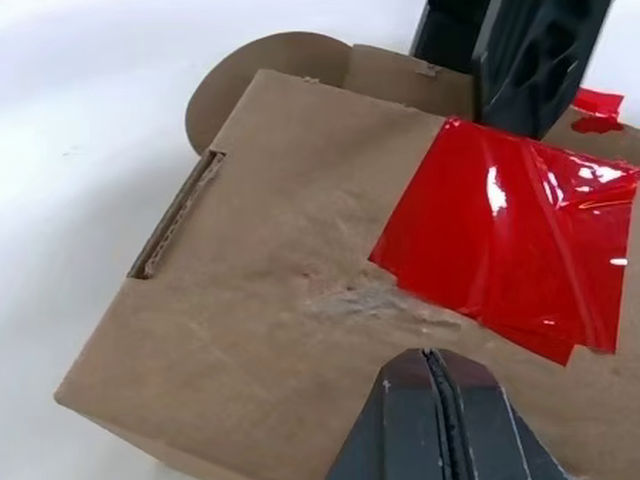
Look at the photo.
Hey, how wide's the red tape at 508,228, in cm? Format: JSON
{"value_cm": 4.8}
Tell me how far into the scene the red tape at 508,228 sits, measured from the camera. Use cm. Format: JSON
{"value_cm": 11.5}
